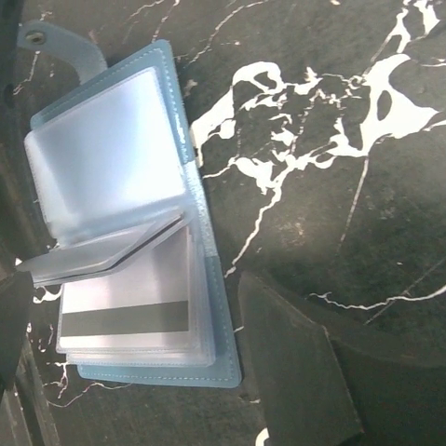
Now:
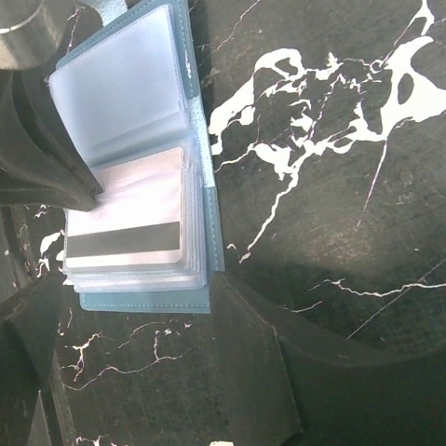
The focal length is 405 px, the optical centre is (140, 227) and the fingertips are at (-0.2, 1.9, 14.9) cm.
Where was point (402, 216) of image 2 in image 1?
[385, 231]
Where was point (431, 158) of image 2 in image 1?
[411, 174]
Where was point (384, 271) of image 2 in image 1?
[368, 284]
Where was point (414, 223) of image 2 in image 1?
[397, 238]
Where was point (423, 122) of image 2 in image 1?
[402, 139]
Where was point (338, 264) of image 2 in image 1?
[323, 278]
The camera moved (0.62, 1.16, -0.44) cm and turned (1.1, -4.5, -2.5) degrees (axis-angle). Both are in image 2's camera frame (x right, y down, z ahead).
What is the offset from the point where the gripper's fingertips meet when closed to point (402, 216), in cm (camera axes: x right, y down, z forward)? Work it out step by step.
Match in image 1: (385, 231)
Lens distortion: small
With the camera's turn undone = (385, 231) rotated by (-1.1, 4.5, 2.5) degrees = (430, 251)
Shift in y = 251 - 216 = 35 px
Pixels from centre = 251 - 227 = 24 px
Depth = (focal length · move down - pixels from centre · move ahead) / shift = (405 · 1.16 - 24 · (-0.44)) / 35 = (469.8 - (-10.56)) / 35 = 480.36 / 35 = 13.7 cm
Right of the camera = (x - centre x) · depth / focal length = (402 - 140) · 13.7 / 405 = 8.9 cm
Down from the camera = (y - centre y) · depth / focal length = (216 - 227) · 13.7 / 405 = -0.4 cm
From the fingertips = (right, down, depth) - fingertips = (8.9, -0.4, 13.7) - (-0.2, 1.9, 14.9) = (9.1, -2.3, -1.2) cm
If I closed now, would that point be between the fingertips? no
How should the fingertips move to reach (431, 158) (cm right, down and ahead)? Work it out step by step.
Match in image 1: (411, 174)
Lens distortion: small
With the camera's turn undone = (411, 174) rotated by (-1.1, 4.5, 2.5) degrees = (461, 192)
Shift in y = 192 - 158 = 34 px
Pixels from centre = 192 - 227 = -35 px
Depth = (focal length · move down - pixels from centre · move ahead) / shift = (405 · 1.16 - (-35) · (-0.44)) / 34 = (469.8 - 15.4) / 34 = 454.4 / 34 = 13.4 cm
Right of the camera ≈ 9.8 cm
Down from the camera ≈ -2.3 cm
From the fingertips = (right, down, depth) - fingertips = (9.8, -2.3, 13.4) - (-0.2, 1.9, 14.9) = (10.0, -4.2, -1.5) cm
If I closed now, would that point be between the fingertips? no
